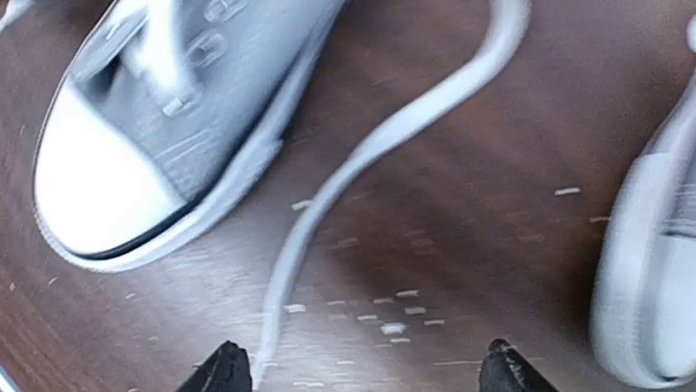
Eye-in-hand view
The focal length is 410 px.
- You're trying to reach the shoe at (663,311). Move left or right?
= right
